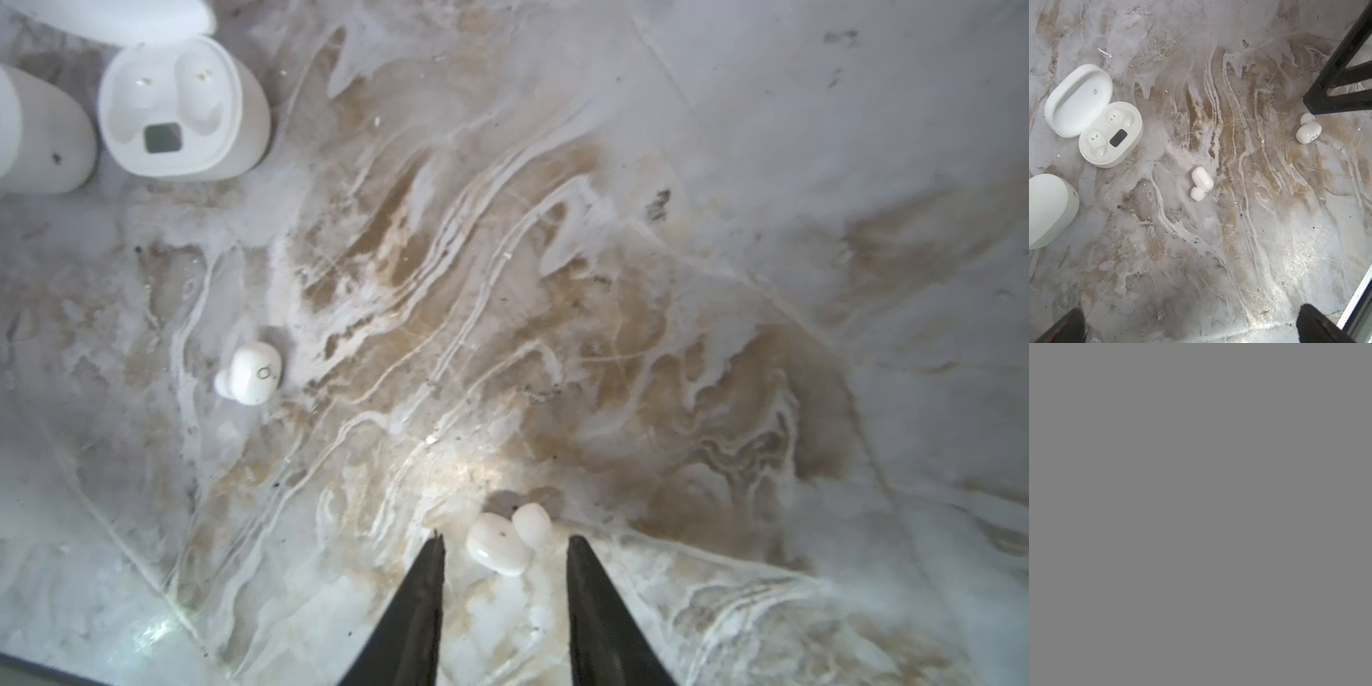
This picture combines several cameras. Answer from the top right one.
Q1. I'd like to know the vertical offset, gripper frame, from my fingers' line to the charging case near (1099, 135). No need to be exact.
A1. Estimate: 5cm up.

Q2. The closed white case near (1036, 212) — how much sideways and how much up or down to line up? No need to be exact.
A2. I'd say 11cm to the left and 1cm up.

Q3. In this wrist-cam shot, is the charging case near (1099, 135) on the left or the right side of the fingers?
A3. My answer: left.

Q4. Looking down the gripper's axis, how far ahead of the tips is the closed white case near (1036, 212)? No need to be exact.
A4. Close to 8cm.

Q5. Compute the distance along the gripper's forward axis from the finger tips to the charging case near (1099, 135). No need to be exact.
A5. Around 13cm to go.

